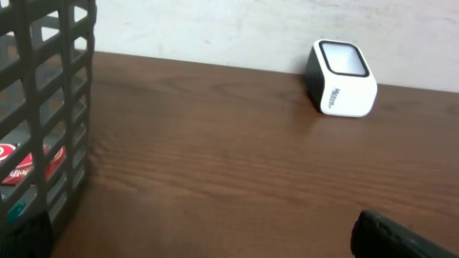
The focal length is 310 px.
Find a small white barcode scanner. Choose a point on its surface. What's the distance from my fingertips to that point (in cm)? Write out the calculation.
Where the fingertips would meet: at (197, 226), depth ≈ 9.5 cm
Small white barcode scanner: at (341, 82), depth ≈ 47.1 cm
Ahead = object depth - fingertip depth = 47.1 - 9.5 = 37.6 cm
Right of the fingertips ≈ 21.6 cm
Down from the fingertips ≈ -8.7 cm
Straight-line distance = √(ahead² + right² + down²) = √(37.6² + 21.6² + (-8.7)²) = 44.2 cm
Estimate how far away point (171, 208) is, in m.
0.30
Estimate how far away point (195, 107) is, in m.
0.47
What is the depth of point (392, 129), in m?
0.48
